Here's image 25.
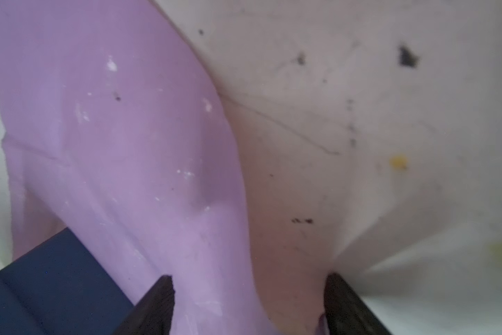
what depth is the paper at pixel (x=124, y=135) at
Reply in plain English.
Approximately 0.118 m.
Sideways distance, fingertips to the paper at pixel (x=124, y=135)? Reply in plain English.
I'd say 0.062 m left.
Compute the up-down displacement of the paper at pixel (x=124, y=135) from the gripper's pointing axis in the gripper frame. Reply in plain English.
0.042 m up.
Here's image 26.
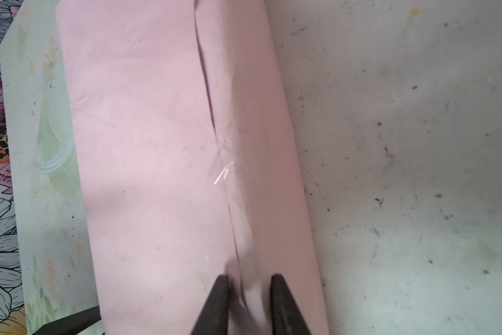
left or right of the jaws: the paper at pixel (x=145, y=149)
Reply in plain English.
Left for the paper at pixel (x=145, y=149).
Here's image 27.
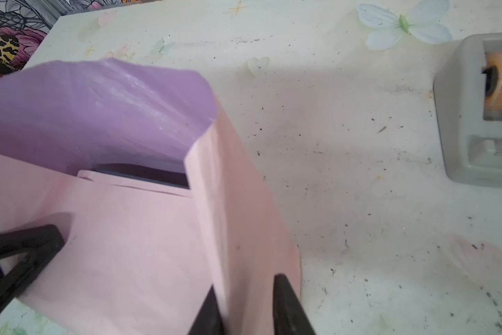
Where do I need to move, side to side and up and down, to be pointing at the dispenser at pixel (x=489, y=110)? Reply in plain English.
Shift it 0.198 m right and 0.032 m up.
